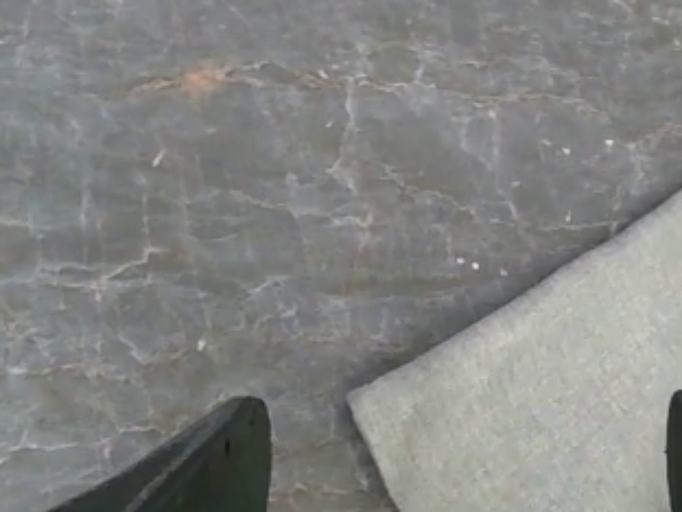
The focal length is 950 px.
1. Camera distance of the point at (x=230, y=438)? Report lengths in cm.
12.7 cm
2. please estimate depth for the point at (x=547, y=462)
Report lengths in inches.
15.4 in
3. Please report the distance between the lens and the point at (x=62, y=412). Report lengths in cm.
33.7 cm
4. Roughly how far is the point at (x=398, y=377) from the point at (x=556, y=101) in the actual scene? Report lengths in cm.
15.9 cm
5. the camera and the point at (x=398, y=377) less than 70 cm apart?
yes
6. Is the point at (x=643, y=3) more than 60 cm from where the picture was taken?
no
